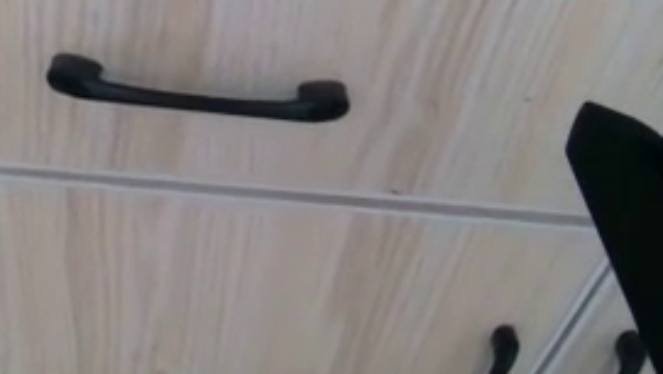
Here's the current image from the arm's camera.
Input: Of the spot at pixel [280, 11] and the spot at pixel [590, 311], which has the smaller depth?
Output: Should be the spot at pixel [280, 11].
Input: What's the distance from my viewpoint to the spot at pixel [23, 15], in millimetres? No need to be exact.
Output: The spot at pixel [23, 15] sits about 307 millimeters away.
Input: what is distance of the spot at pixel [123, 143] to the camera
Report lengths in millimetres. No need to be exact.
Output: The spot at pixel [123, 143] sits about 357 millimeters away.
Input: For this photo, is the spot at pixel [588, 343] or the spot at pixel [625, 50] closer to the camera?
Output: The nearer one is the spot at pixel [625, 50].
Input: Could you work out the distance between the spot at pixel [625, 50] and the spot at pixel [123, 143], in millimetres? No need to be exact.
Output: Roughly 213 millimeters.
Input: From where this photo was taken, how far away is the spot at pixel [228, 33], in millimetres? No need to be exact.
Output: Looks like 319 millimeters.
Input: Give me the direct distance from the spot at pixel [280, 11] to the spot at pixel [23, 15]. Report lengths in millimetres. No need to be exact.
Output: ~103 millimeters
